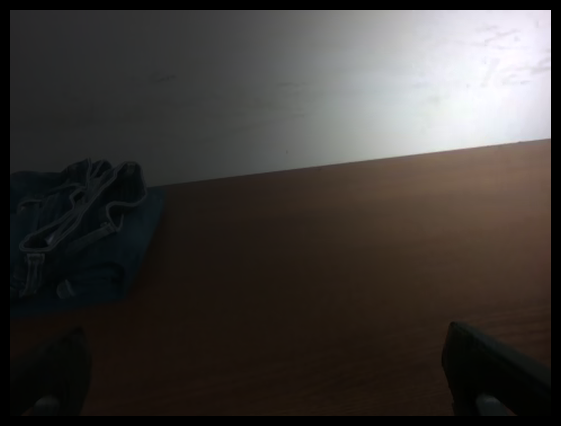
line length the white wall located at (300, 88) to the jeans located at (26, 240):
43.0 centimetres
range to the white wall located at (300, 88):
58.2 centimetres
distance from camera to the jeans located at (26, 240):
33.9 centimetres
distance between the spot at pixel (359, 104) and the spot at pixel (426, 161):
15.9 centimetres
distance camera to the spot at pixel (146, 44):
50.9 centimetres
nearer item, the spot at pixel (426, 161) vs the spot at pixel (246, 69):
The spot at pixel (246, 69)
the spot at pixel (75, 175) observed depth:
45.6 centimetres
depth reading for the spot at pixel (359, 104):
61.4 centimetres
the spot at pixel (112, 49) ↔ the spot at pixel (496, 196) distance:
58.2 centimetres
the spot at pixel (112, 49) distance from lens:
50.3 centimetres
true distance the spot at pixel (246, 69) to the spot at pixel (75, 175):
28.7 centimetres
